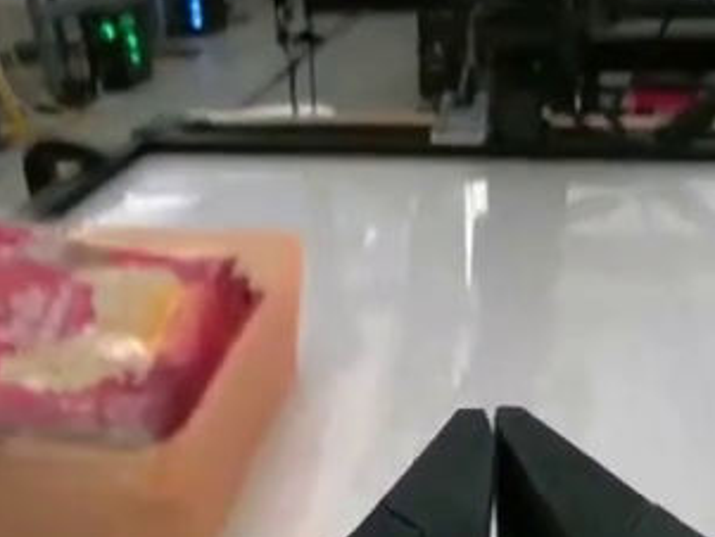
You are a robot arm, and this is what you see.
Distance of the spot at pixel x=706, y=279 from the lens? Round it. -> 48 centimeters
Give me the range from the camera to the spot at pixel x=100, y=338. Round it. -> 31 centimeters
Out of the spot at pixel x=191, y=155 and the spot at pixel x=514, y=331, which one is the farther away? -> the spot at pixel x=191, y=155
How much greater is the camera distance to the spot at pixel x=521, y=139 than to the spot at pixel x=530, y=526? Round it. -> 65 centimeters
Using depth, how far is the spot at pixel x=191, y=155 from the spot at pixel x=514, y=331? Round it. -> 45 centimeters
